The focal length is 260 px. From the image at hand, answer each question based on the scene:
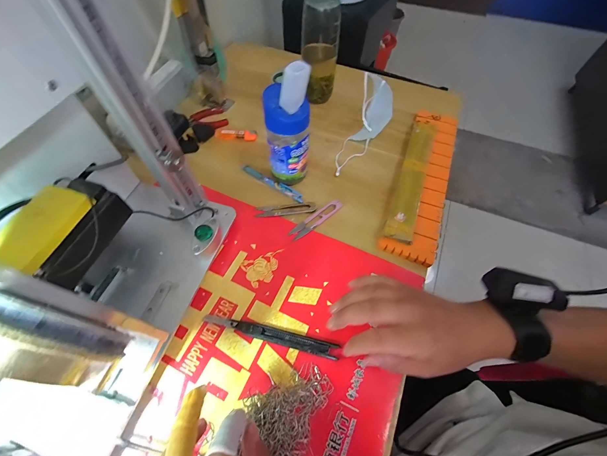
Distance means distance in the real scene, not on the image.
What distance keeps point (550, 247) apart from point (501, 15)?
1874mm

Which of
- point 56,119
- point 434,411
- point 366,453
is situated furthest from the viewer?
point 434,411

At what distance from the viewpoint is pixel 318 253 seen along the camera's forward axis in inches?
15.45

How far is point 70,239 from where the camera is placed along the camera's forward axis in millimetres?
268

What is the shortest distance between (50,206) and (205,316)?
204 mm

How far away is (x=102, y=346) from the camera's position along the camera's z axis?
17.9 centimetres

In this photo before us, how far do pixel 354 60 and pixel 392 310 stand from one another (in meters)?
0.717

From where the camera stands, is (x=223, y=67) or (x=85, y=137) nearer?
(x=85, y=137)

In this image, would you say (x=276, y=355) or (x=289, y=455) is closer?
(x=289, y=455)

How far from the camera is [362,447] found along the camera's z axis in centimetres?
38.0

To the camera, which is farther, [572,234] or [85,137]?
[572,234]

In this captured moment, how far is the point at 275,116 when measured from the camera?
0.349 meters

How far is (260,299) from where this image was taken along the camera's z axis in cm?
35.7

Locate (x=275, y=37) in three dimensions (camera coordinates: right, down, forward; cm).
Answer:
(-9.8, -65.5, 90.2)

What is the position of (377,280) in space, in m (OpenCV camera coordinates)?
(0.085, 0.061, 0.301)

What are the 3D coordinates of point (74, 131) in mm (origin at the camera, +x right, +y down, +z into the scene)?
(-286, -121, 326)

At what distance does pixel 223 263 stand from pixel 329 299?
161 mm

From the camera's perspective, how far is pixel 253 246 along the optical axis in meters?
0.396

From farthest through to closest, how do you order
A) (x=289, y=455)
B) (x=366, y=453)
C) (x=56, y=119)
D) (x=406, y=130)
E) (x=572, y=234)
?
(x=572, y=234) > (x=406, y=130) > (x=366, y=453) > (x=56, y=119) > (x=289, y=455)

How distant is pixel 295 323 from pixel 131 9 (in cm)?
60.8

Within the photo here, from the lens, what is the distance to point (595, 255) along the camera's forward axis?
111.9 cm

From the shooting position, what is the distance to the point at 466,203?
4.326 ft

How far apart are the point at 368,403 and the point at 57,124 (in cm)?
56.6
